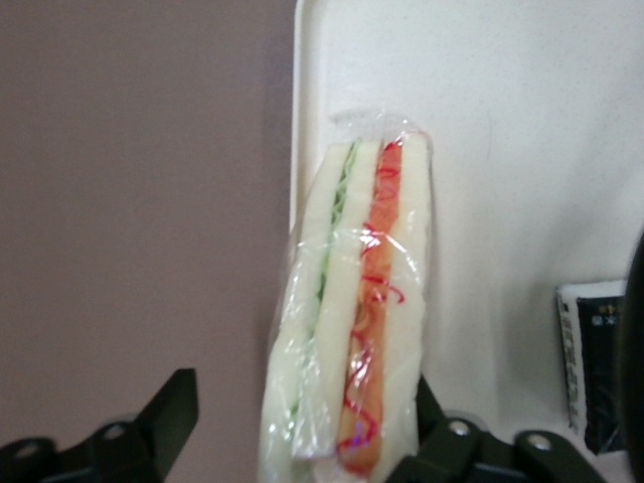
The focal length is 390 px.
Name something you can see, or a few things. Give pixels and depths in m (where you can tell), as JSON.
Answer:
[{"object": "clear-wrapped sandwich", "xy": [353, 312]}, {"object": "tray", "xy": [522, 131], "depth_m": 0.176}]

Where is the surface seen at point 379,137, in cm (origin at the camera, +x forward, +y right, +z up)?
(18.8, 2.6, 5.1)

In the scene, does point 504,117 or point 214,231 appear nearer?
point 504,117

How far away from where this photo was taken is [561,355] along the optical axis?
7.38 inches

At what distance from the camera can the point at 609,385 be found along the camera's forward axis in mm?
160

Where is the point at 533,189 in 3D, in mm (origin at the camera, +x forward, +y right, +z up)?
(179, 96, 24)

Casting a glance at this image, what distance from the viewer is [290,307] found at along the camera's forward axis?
13.0 cm

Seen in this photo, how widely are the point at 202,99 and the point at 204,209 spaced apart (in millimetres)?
59

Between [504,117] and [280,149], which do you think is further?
[280,149]

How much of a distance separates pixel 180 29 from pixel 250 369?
190mm

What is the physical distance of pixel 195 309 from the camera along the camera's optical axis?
0.23 m

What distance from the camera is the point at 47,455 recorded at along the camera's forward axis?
9.3 centimetres

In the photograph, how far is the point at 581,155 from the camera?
17.3cm

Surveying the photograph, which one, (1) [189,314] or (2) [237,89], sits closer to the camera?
(2) [237,89]

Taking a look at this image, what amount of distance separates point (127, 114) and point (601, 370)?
0.866ft

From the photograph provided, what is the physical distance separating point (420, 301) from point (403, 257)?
0.02 m

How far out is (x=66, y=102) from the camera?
8.69 inches

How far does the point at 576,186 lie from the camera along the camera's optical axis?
17.5 cm
